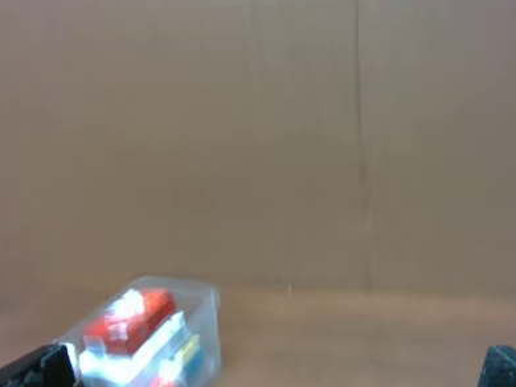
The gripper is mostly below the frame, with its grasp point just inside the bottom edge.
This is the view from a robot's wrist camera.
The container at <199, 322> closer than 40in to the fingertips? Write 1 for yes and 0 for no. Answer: 1
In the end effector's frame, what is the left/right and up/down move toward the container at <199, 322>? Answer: left by 3.4in, then down by 10.3in
